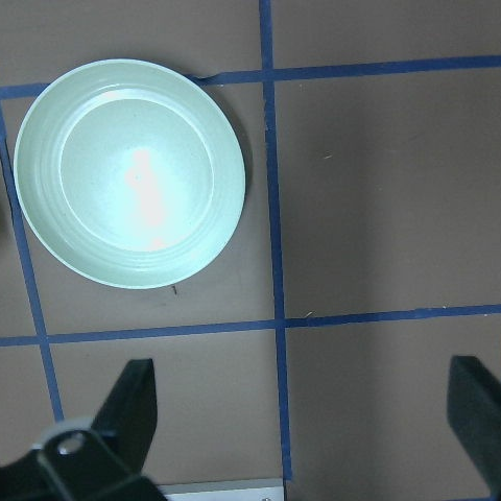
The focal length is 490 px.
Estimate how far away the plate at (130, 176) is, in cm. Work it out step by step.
True size ≈ 19.6 cm
Opposite edges: (15, 173), (244, 173)
Size in the image = 244 − 15 = 229 px
Depth = focal length × true size / size in the image = 490 × 19.6 / 229 = 41.9 cm
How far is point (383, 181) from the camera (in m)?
0.452
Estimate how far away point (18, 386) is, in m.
0.505
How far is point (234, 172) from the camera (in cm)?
42.8
